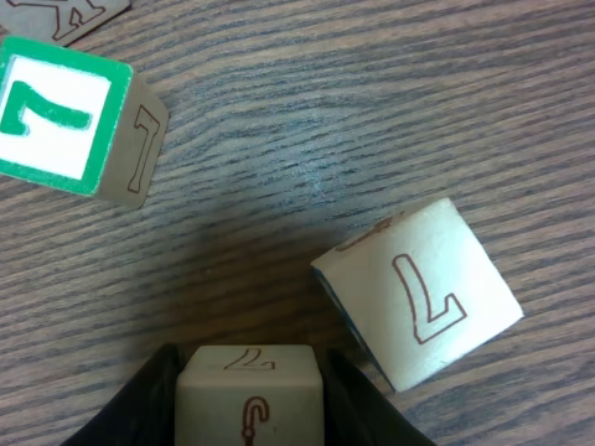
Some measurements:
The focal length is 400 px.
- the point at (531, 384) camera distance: 0.113 m
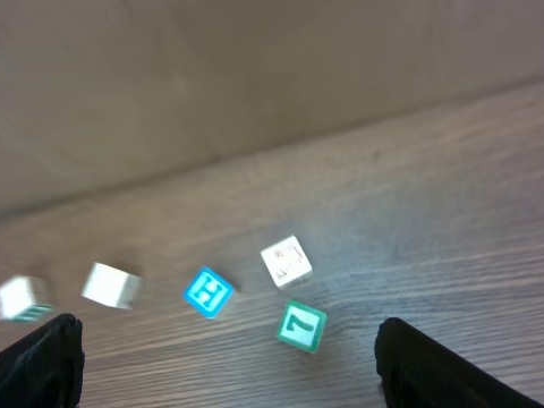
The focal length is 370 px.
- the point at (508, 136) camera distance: 0.324 m
